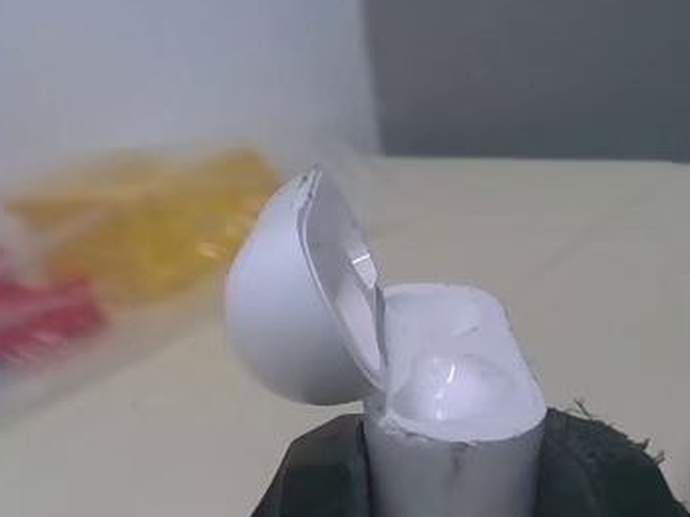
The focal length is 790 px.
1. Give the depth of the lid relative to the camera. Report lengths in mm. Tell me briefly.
The depth is 81 mm.
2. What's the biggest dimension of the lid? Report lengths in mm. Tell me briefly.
That's around 26 mm.
